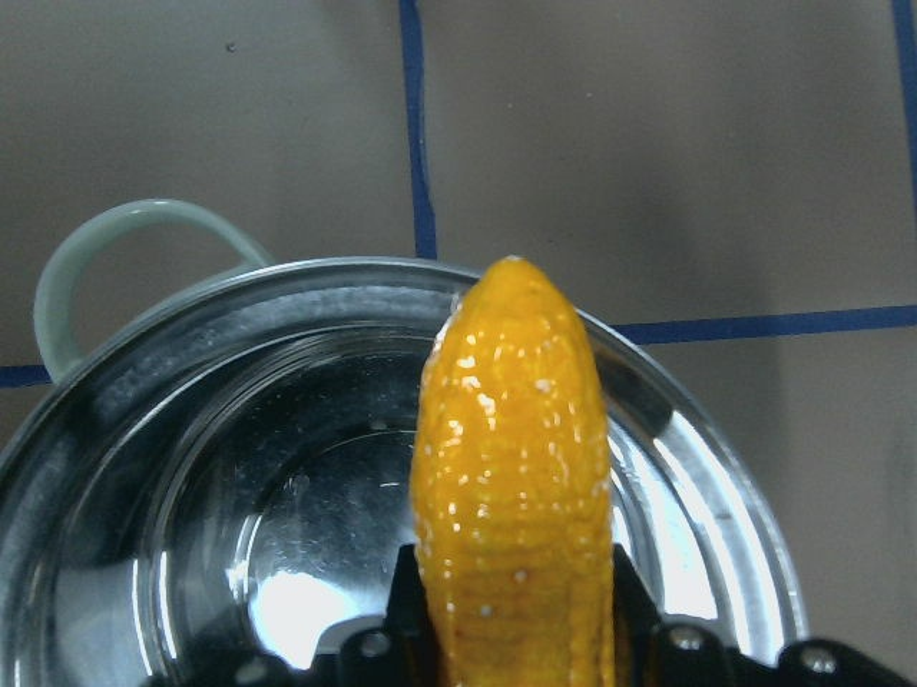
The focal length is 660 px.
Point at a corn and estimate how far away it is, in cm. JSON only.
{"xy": [510, 500], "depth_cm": 11.8}
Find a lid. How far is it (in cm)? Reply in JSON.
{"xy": [205, 487], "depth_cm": 24.7}
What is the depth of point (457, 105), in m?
0.32
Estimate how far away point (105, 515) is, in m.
0.21
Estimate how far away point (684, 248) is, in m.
0.31
